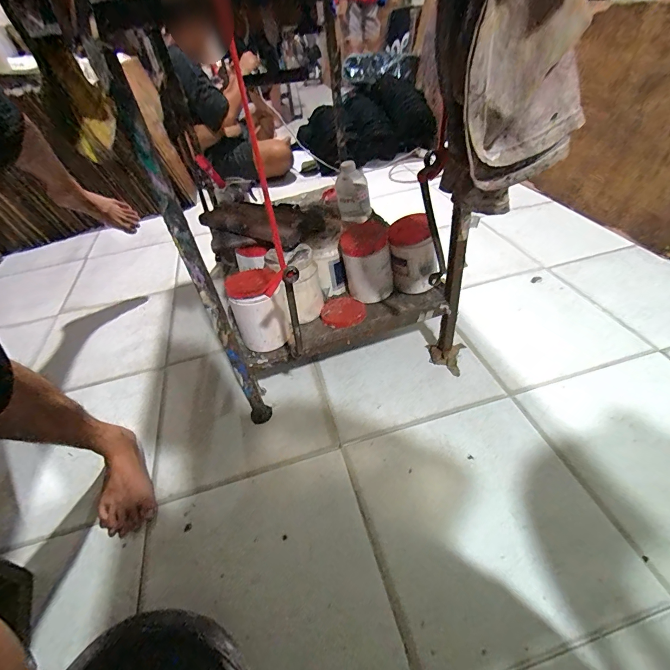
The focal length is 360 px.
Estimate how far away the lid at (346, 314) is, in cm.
80.2
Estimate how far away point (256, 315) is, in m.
0.671
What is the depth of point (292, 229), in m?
0.769
